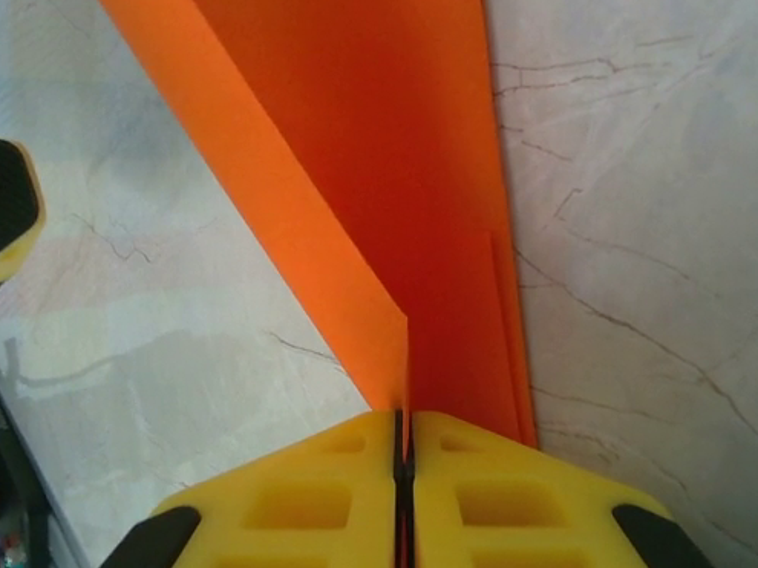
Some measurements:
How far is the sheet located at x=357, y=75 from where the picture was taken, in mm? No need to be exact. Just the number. 84
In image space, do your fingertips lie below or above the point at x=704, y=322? below
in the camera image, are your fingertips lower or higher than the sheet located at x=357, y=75 lower
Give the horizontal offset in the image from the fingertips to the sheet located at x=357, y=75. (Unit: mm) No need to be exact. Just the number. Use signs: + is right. -7
